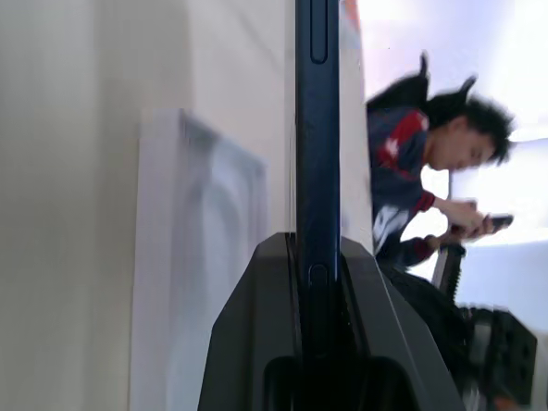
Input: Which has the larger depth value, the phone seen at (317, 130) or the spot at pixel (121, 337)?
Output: spot at pixel (121, 337)
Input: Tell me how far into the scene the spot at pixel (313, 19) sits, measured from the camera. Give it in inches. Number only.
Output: 3
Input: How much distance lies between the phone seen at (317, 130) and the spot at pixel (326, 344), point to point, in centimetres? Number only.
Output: 4
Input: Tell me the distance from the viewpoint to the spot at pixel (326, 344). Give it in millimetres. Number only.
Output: 69
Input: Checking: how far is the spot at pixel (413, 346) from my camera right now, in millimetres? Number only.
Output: 60
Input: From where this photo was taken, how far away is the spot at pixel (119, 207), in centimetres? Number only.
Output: 15
